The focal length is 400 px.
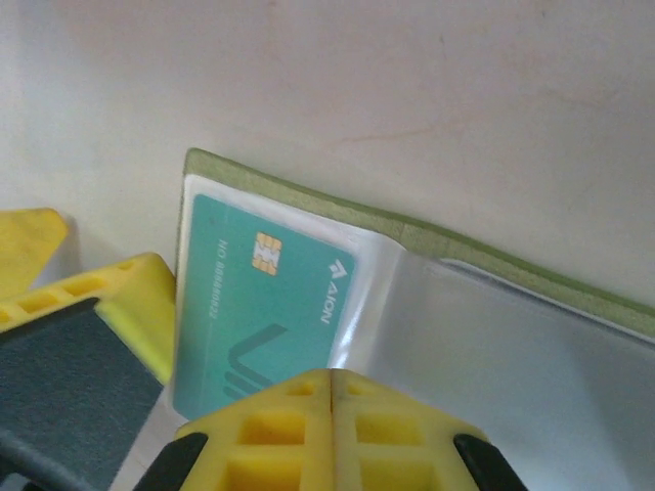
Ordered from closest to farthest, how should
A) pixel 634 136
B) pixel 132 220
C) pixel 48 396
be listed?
pixel 634 136
pixel 48 396
pixel 132 220

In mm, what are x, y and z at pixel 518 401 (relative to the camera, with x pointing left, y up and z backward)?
(-47, -38, -96)

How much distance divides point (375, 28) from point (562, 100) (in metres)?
0.047

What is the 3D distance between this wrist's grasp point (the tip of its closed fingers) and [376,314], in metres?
0.024

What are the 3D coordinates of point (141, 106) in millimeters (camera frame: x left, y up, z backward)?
(70, 53, -153)

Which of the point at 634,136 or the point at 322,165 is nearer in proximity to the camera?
the point at 634,136

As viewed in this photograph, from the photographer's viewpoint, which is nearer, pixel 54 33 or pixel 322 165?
pixel 322 165

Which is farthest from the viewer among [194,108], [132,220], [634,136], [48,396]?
[132,220]

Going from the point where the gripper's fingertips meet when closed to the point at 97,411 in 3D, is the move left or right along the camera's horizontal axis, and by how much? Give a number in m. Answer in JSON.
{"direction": "left", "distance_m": 0.063}

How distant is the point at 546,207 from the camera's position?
86 millimetres

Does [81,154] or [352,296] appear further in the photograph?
[81,154]

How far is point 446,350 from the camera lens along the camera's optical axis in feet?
0.341

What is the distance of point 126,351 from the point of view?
0.113 metres

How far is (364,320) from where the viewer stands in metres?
0.109

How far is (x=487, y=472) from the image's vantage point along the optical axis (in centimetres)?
5.5

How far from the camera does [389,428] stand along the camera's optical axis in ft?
0.239

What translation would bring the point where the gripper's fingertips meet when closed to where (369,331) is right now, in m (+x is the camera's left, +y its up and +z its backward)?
(-0.011, 0.010, -0.016)

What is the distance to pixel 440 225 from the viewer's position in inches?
3.92

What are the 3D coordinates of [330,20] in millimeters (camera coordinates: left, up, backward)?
(-1, 59, -104)

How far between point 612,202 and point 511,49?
37 mm

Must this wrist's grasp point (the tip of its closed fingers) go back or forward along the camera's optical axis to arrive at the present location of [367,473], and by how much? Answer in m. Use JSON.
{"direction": "back", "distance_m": 0.035}

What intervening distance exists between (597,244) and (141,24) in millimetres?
159

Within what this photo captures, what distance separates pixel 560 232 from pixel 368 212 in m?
0.044

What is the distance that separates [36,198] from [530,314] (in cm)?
24.6

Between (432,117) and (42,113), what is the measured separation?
19.7 centimetres

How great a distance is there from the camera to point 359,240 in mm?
104

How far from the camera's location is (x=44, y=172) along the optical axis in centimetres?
20.7
